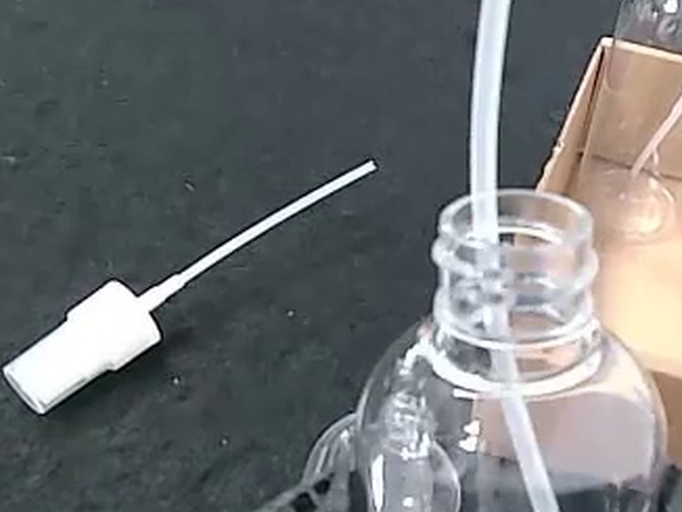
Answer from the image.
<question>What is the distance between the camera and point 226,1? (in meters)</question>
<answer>~0.423 meters</answer>
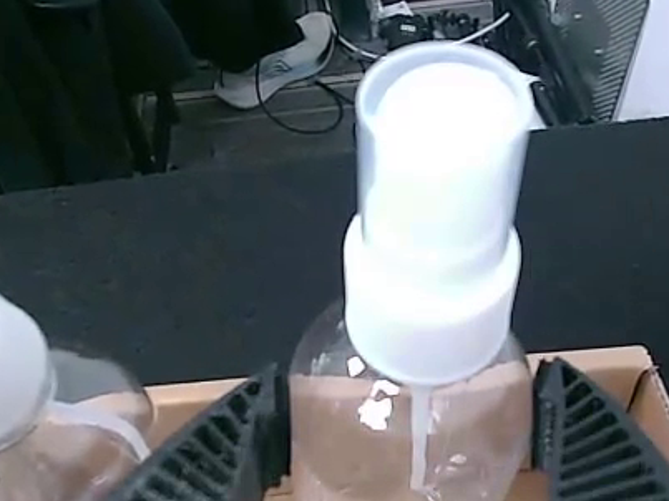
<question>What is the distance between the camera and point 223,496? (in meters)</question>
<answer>~0.104 meters</answer>
